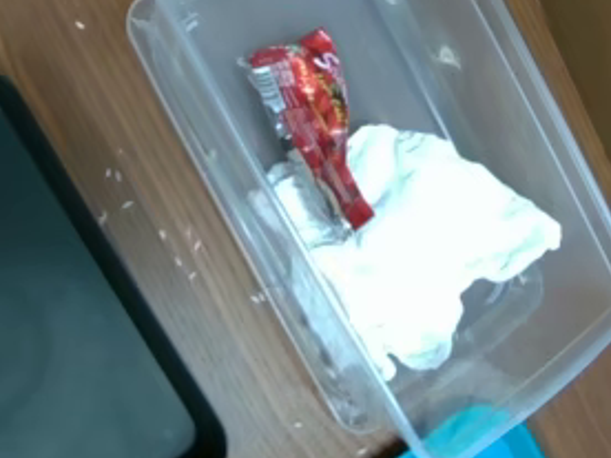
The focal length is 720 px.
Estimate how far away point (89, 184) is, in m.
0.442
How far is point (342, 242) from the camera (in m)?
0.458
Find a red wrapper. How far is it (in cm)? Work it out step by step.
Location: (295, 69)
Endpoints: (286, 44), (355, 229)
Apparent size = sqrt((355 - 286)**2 + (229 - 44)**2) = 197 px
Physical size ~ 12.8 cm
Distance = focal length * physical size / apparent size = 720 * 12.8 / 197 = 46.8 cm
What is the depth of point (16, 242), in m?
0.422
